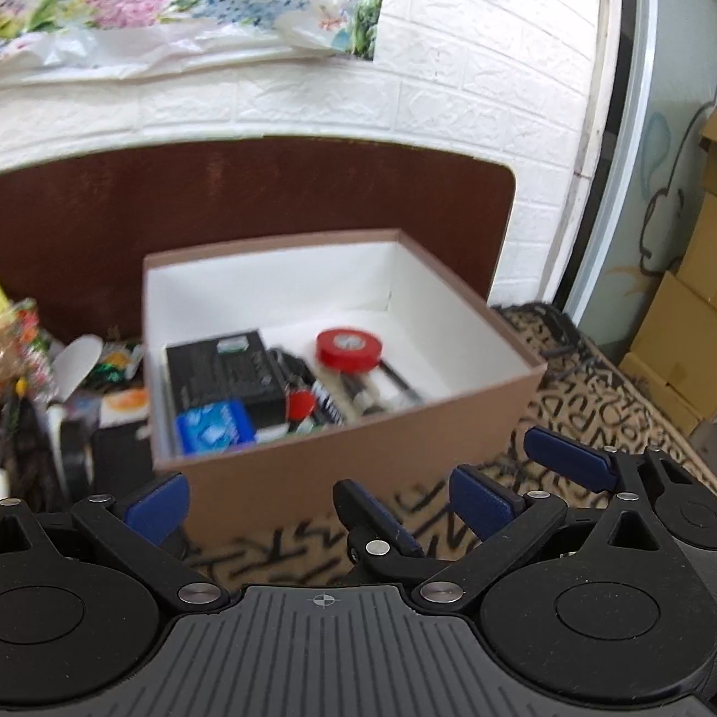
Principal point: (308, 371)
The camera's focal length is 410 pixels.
Input: quick one: x, y, z of the blue packet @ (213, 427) from the camera in millimetres? axes x forward, y right, z down.
Output: 316, -83, 41
Input: Determine the 3D coordinates of the red tape roll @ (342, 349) in the camera frame, defined as x forward, y right, z down, and express them in millimetres.
Output: 436, 24, -26
